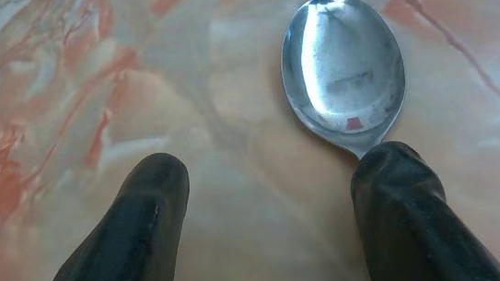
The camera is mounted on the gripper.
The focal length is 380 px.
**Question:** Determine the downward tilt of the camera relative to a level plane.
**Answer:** 55°

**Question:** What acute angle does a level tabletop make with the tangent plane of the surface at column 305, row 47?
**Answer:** 20°

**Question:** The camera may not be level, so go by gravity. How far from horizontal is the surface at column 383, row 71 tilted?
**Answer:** 21°

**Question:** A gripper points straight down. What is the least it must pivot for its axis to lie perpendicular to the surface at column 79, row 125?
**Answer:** 0°

